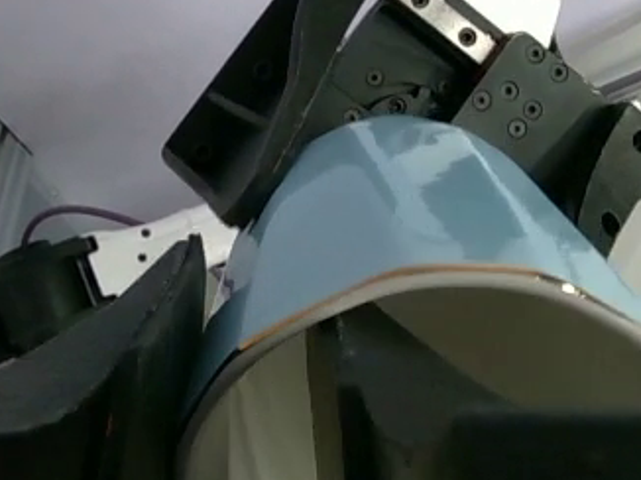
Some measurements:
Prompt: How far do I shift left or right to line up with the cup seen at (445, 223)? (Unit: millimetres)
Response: My estimate is 30 millimetres right.

